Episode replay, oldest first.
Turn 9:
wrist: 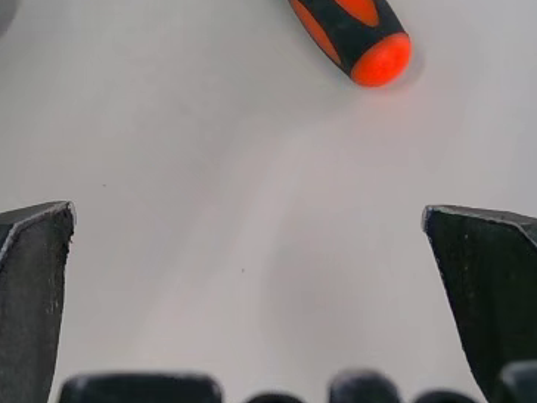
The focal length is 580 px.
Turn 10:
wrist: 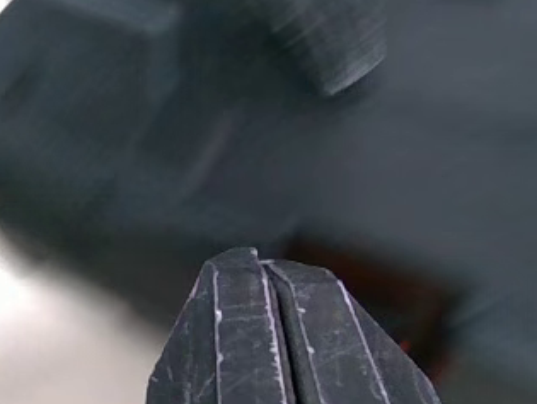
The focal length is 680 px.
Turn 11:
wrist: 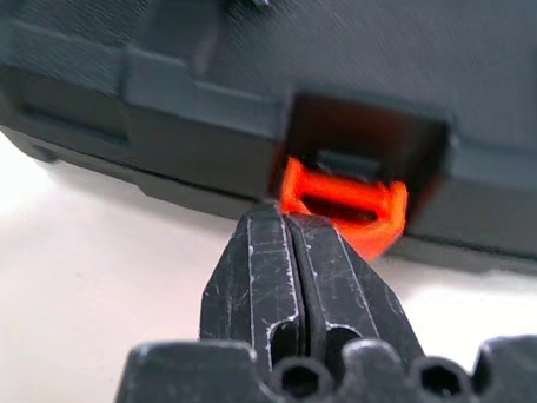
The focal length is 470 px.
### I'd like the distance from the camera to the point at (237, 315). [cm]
6.4 cm.

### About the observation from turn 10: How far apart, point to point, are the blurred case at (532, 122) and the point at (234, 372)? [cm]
11.6 cm.

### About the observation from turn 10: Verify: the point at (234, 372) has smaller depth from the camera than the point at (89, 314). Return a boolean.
True

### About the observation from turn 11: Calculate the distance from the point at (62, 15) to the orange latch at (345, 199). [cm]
8.1 cm.

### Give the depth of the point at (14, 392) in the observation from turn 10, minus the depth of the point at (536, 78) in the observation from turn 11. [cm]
8.3 cm.

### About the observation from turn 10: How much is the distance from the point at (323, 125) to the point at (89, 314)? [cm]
9.7 cm.

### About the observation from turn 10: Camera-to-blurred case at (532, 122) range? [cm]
15.8 cm.

